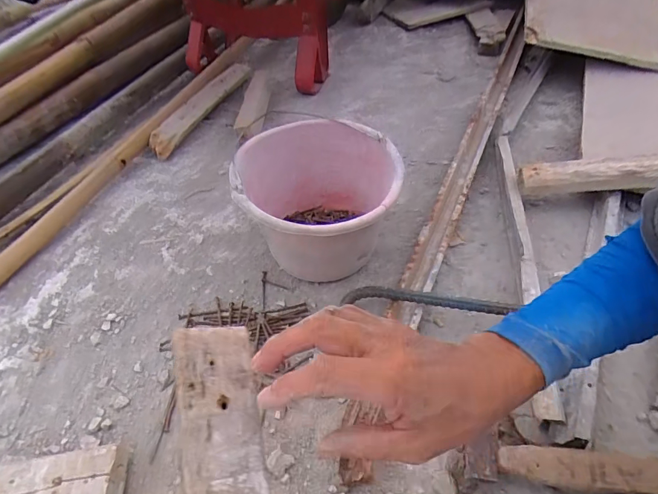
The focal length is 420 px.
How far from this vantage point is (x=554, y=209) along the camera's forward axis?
713 millimetres

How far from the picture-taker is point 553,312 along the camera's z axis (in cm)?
30.6

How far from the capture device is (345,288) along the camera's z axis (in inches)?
24.58

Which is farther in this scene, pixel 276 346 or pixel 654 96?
pixel 654 96

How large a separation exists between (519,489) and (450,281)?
27.3 cm

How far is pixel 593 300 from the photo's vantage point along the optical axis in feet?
1.00

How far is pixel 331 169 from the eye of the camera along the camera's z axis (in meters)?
0.68

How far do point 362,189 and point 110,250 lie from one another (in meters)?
0.45

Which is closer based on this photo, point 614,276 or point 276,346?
point 276,346

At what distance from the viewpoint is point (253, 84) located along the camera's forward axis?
1.08m

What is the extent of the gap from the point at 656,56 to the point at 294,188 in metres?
0.88

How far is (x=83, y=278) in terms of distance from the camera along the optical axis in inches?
26.75

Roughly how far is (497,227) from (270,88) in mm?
702

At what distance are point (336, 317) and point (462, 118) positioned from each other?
31.78 inches

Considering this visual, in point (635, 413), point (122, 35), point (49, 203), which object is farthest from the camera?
point (122, 35)

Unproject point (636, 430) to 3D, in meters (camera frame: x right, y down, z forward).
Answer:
(0.345, 0.206, 0.469)

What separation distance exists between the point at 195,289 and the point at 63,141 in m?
0.48

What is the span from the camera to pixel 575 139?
827 millimetres

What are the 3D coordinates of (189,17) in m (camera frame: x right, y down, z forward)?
(-0.364, -0.599, 1.089)

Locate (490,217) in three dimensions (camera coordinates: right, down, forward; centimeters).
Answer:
(26.9, -5.0, 69.5)

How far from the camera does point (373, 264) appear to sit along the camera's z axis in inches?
25.52

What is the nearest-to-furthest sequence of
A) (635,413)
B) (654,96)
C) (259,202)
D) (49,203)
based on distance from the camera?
(635,413) → (259,202) → (49,203) → (654,96)

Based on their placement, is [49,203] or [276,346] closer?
[276,346]
